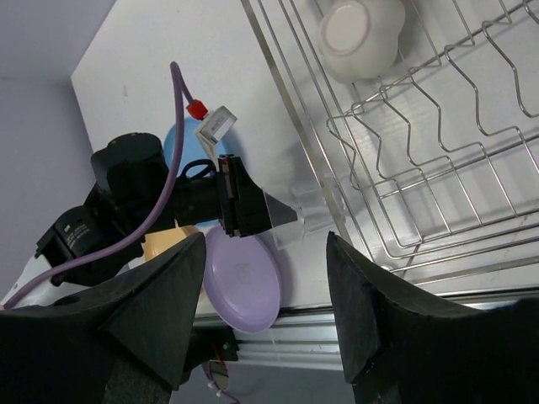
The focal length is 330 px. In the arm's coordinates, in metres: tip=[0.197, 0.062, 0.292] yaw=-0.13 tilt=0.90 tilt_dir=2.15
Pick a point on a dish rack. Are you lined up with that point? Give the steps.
Dish rack: pixel (427, 146)
Where the gripper would land, going straight down: (438, 170)
Gap right in the image ≈ -0.014 m
Gap up in the image ≈ 0.025 m
Image right, in the arm's axes = (cos(yaw), sin(yaw)) = (cos(-0.13), sin(-0.13)) = (0.992, -0.130)
Image up, in the arm's axes = (-sin(yaw), cos(yaw)) = (0.130, 0.992)
Move = gap right × image right + gap up × image up = -0.014 × (0.992, -0.130) + 0.025 × (0.130, 0.992) = (-0.011, 0.027) m
Goal = tip + move = (0.197, 0.062) + (-0.011, 0.027) = (0.186, 0.089) m
Distance to move = √((-0.011)² + 0.027²) = 0.029 m
Lined up (within 0.02 m)? 0.029 ≥ 0.02, so no
